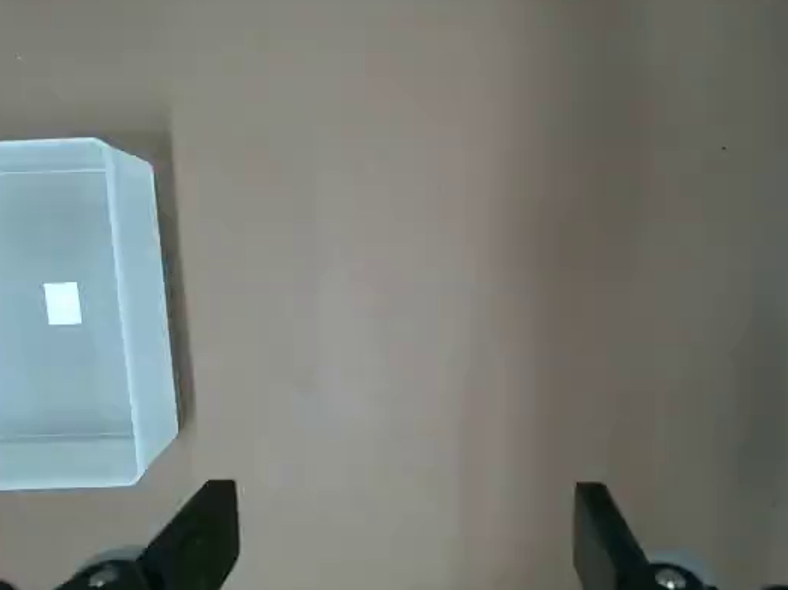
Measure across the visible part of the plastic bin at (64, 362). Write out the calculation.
Real span ≈ 32.5 cm
Edge pixels: (56, 141), (67, 486)
Span in the image = √((67 − 56)² + (486 − 141)²) = 345 px
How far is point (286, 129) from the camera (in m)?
0.604
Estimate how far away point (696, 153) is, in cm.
60.4
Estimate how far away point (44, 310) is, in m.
0.630
